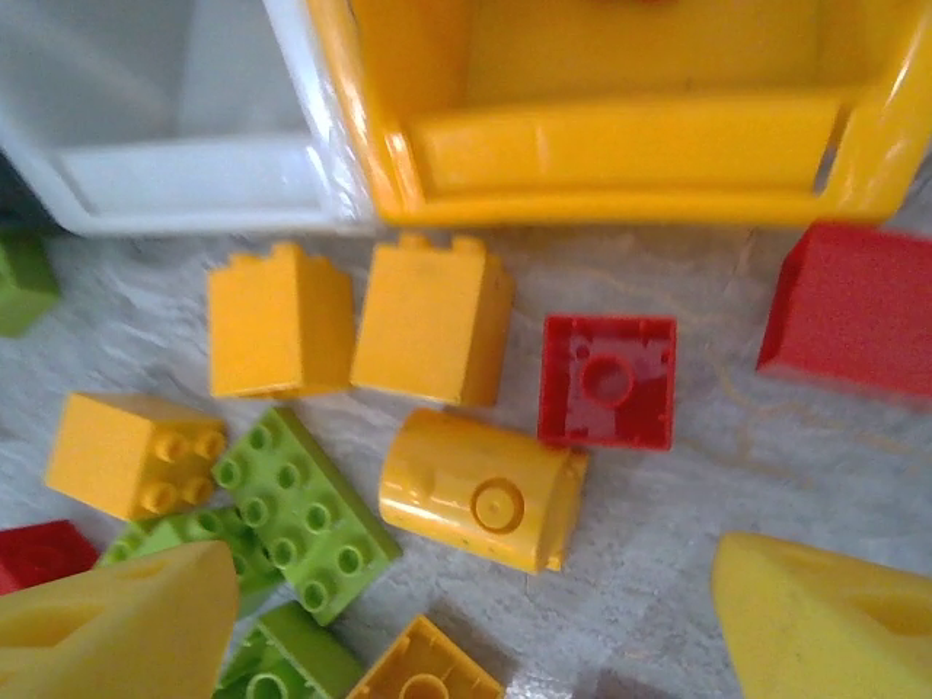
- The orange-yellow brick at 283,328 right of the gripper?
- No.
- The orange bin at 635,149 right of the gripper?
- Yes.
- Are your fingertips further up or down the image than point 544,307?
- Down.
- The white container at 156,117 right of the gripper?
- No.
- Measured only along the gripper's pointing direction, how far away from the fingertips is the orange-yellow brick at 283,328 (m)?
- 0.078 meters.
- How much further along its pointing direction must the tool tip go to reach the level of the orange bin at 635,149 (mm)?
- 62 millimeters.
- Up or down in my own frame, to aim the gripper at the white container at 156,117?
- Up.
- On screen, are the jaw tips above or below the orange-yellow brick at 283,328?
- Below.
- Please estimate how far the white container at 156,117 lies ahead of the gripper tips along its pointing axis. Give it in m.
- 0.160 meters.
